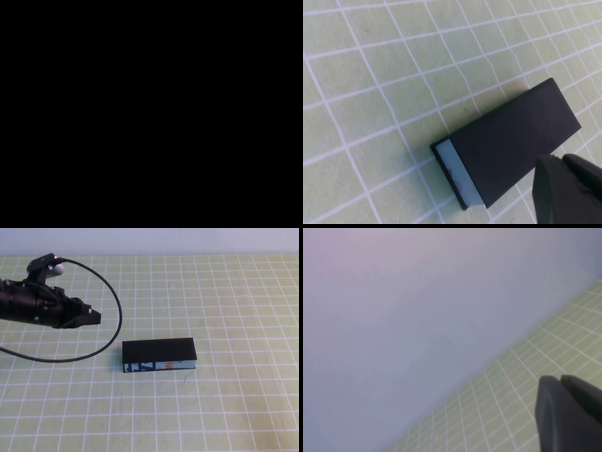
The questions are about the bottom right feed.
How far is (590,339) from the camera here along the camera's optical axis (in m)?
0.575

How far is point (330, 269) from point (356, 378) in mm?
283

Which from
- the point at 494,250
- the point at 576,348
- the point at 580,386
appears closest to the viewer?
the point at 580,386

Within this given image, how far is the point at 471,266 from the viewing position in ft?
2.231

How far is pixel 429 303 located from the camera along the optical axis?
70.0 cm

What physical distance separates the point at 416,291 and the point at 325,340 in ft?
0.843

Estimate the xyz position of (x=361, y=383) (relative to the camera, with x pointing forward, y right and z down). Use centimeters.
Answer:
(76.0, -24.2, 9.9)

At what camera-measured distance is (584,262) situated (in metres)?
0.717

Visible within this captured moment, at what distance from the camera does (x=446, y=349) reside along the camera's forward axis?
74.9 centimetres

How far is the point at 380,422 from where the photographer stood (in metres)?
0.810

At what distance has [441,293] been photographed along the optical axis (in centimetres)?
69.3

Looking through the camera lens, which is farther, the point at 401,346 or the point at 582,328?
the point at 401,346

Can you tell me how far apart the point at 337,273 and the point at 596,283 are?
0.642 meters

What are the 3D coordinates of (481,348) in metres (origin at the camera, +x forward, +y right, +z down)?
(0.758, 0.079, 0.006)

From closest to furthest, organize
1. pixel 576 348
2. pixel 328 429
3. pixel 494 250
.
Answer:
pixel 576 348 → pixel 494 250 → pixel 328 429

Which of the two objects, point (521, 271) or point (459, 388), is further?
point (459, 388)

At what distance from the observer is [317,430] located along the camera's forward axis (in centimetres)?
79.9

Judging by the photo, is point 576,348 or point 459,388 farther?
point 459,388

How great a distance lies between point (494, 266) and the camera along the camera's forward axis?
68.8 cm

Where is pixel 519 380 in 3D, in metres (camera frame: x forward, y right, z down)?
(0.635, 0.152, 0.078)

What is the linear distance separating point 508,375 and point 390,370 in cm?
31.0

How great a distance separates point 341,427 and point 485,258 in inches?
23.55

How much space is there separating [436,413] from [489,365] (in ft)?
0.684
